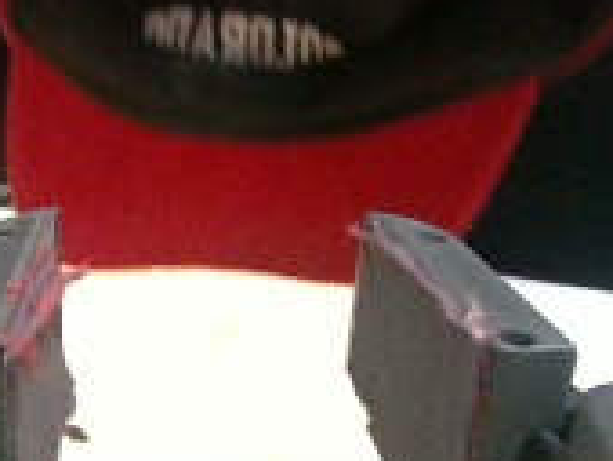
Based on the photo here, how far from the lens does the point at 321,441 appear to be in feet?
1.34

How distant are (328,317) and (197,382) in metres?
0.10

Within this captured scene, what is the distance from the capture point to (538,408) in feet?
0.27

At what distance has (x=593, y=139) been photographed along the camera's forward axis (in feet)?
3.38

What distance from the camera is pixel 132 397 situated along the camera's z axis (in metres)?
0.42

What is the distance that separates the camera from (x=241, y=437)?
0.40 m

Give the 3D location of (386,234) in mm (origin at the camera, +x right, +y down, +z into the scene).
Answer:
(9, 1, 103)

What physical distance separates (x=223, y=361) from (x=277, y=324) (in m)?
0.05

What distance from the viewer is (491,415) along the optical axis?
3.16 inches

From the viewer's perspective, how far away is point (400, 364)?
0.10 meters

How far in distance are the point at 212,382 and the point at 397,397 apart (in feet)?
1.16

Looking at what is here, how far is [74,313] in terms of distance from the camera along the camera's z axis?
1.578ft

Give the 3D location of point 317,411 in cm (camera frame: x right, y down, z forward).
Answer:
(0.4, 9.7, 42.6)

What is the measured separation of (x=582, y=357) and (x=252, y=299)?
191 mm

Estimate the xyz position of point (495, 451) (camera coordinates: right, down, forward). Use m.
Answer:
(0.018, 0.022, 0.082)

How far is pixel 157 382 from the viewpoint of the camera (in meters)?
0.43
